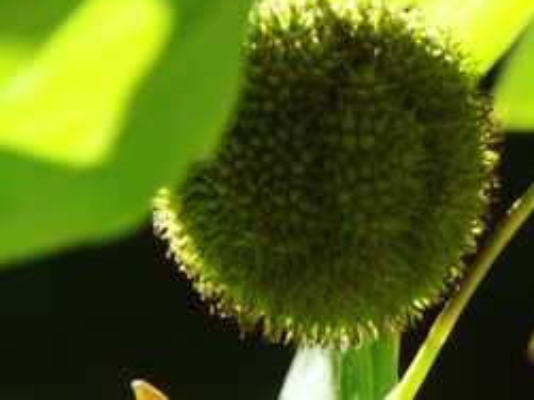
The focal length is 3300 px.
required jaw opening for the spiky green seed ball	0.030m.
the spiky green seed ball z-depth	0.269m.
